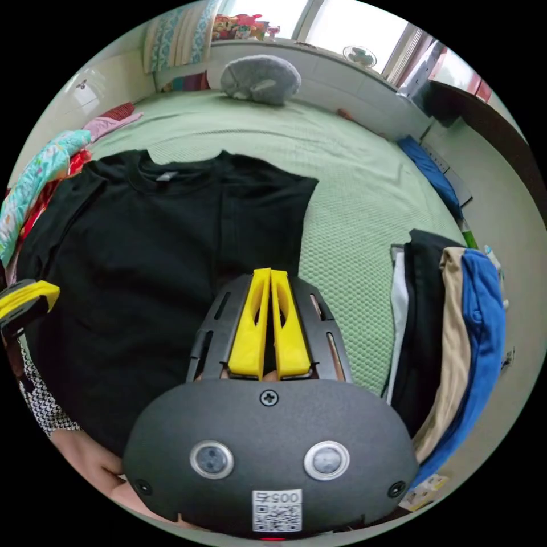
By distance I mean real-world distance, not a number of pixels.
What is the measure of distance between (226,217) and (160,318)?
151 mm

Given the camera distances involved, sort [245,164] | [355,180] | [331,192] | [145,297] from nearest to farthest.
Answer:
[145,297]
[245,164]
[331,192]
[355,180]

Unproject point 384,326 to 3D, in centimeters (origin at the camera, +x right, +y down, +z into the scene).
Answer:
(15.5, 7.0, 18.8)

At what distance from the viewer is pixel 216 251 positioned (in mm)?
186

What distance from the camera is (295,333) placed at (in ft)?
0.244

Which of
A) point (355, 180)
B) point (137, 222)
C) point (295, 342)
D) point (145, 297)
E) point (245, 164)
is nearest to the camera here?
point (295, 342)

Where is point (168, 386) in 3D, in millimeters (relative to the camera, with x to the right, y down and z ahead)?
(-113, 115, 122)

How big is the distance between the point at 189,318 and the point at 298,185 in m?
0.255

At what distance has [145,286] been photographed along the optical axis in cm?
15.1

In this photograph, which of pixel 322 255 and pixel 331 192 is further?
pixel 331 192

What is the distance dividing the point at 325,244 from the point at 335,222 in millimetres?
54

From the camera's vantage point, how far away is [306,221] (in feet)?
0.764

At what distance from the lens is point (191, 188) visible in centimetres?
20.6

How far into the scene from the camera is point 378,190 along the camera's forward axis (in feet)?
1.047

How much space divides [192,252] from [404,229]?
1.350ft

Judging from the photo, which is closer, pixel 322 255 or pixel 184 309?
pixel 184 309

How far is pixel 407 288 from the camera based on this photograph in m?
0.186

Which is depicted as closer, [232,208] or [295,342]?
[295,342]

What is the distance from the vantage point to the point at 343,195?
275 millimetres

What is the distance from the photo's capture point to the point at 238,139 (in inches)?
11.81

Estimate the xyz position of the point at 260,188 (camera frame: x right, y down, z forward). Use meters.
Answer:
(-0.023, -0.138, 0.227)

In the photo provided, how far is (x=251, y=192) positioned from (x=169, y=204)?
127 millimetres

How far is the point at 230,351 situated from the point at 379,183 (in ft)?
1.652
